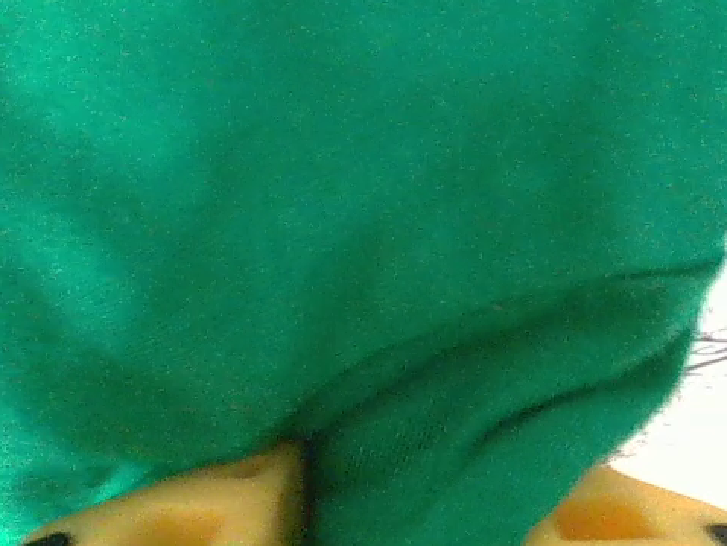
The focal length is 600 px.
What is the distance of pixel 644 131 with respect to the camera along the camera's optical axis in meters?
0.076

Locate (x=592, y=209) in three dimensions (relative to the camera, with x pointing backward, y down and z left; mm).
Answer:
(-76, -8, -30)

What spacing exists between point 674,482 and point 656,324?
0.035 metres

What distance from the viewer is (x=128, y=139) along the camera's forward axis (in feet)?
0.239

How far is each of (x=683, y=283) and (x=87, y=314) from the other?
8.0cm

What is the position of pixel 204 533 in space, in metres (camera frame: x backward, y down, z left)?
(-0.072, 0.031, 0.019)

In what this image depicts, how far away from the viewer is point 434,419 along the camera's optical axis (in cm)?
7.7

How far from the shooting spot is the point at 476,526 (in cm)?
7.2

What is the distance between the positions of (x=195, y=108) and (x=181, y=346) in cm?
3.0

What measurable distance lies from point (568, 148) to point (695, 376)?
0.044m

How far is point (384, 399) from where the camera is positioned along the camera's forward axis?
0.260 ft

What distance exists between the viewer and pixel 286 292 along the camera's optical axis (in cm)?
7.6

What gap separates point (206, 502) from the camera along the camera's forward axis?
7.3 cm

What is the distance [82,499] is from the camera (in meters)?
0.089

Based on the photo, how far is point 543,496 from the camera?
0.071 meters

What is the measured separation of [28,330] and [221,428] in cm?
2.8

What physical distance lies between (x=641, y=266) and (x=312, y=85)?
0.049m

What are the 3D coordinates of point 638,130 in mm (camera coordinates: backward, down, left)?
(-76, -19, -36)
